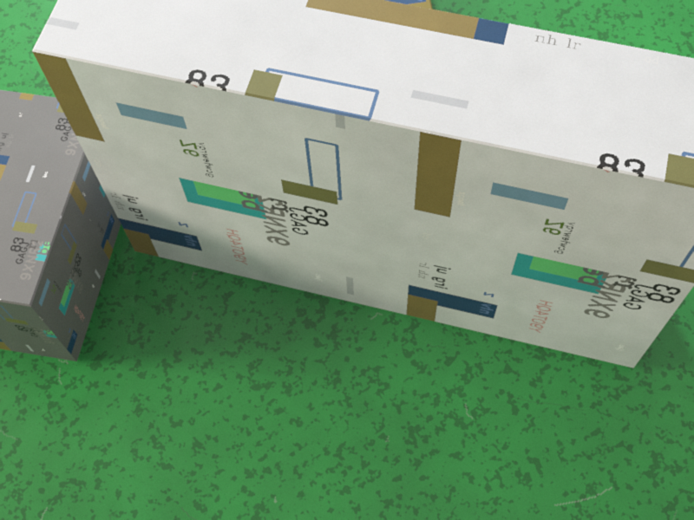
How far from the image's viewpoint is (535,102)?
14.58 inches

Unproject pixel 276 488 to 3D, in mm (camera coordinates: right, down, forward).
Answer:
(-37, 119, 493)

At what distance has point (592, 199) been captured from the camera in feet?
1.240

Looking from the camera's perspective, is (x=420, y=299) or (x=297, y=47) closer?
(x=297, y=47)

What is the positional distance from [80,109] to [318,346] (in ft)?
0.615

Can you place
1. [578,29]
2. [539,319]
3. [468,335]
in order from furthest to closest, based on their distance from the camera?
1. [578,29]
2. [468,335]
3. [539,319]

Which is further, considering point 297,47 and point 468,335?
point 468,335

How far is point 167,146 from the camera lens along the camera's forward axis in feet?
1.414

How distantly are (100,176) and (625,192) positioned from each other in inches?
10.18

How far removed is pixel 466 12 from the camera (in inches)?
24.73

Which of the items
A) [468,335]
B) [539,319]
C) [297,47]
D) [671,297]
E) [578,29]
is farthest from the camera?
[578,29]

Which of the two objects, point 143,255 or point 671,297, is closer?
point 671,297

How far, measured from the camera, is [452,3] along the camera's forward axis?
63.2cm

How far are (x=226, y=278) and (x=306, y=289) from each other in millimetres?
48

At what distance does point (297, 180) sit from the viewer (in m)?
0.428

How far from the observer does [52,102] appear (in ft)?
1.666

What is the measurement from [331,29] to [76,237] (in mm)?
195

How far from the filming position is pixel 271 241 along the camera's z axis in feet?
1.618

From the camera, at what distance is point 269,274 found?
1.750ft

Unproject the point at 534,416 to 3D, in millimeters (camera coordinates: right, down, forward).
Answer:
(101, 84, 506)

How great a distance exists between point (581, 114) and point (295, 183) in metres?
0.133

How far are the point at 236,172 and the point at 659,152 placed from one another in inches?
7.36

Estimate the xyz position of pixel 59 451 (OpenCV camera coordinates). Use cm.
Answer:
(-15.4, 10.3, 50.5)
